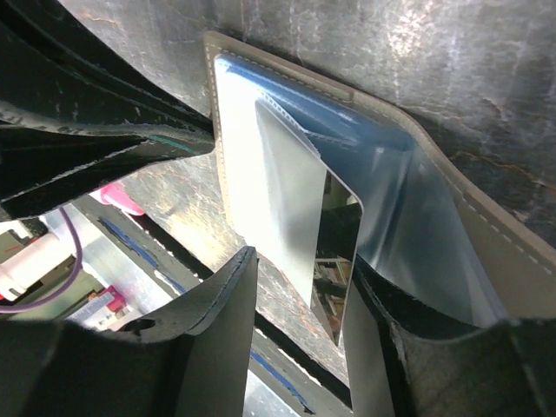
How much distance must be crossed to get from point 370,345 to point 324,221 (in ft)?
0.170

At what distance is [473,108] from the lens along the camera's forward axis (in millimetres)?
84

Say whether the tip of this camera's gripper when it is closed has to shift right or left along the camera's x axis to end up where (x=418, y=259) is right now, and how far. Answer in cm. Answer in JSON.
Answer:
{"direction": "right", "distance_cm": 3.5}

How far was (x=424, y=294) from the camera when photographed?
114 millimetres

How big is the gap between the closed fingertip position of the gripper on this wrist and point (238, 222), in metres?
0.048

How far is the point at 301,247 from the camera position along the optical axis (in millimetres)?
142

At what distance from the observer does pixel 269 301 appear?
24.6 cm

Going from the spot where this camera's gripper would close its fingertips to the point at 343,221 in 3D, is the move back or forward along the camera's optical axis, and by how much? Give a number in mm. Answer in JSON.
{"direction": "back", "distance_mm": 33}

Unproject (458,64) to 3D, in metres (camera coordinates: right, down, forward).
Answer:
(0.040, -0.032, 0.081)

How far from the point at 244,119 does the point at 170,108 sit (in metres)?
0.027

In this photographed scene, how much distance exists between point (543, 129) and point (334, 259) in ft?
0.236

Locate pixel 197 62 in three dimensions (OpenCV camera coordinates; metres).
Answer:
(-0.031, -0.056, 0.147)

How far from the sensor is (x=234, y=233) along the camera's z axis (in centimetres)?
21.9

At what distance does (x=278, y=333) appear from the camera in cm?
27.6

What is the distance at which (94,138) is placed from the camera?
0.423ft

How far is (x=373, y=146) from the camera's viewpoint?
101mm

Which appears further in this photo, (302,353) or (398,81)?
(302,353)

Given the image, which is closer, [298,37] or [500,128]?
[500,128]

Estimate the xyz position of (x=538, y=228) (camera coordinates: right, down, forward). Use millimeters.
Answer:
(66, 5, 90)

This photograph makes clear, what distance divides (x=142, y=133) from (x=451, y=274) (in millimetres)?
105

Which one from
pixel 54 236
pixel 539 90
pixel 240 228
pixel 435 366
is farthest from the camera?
pixel 54 236

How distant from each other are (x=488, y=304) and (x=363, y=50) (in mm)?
75

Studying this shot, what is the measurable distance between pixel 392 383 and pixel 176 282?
0.347 meters

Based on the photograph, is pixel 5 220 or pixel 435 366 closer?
pixel 435 366

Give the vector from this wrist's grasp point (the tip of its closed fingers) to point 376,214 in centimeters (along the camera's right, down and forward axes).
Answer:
(2.2, -1.6, -3.8)

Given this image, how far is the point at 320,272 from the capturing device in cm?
13.8

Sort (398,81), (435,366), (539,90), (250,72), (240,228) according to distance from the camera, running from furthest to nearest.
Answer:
(240,228) → (250,72) → (398,81) → (539,90) → (435,366)
